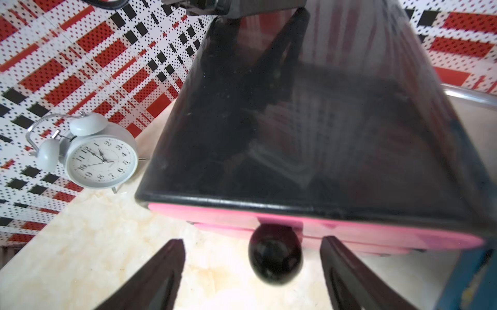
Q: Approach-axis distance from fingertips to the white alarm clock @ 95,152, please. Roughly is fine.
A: The along-axis distance from the fingertips to the white alarm clock @ 95,152 works out to 8 in.
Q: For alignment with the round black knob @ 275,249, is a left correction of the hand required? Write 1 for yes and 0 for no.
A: 0
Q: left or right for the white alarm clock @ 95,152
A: To line up with the white alarm clock @ 95,152, the gripper must shift left.
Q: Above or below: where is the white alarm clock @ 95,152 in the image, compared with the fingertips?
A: In the image, the white alarm clock @ 95,152 is above the fingertips.
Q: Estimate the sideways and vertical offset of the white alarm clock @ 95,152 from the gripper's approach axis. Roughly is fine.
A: In the gripper frame, pointing the fingers straight at the white alarm clock @ 95,152 calls for a shift of 11 in to the left and 2 in down.
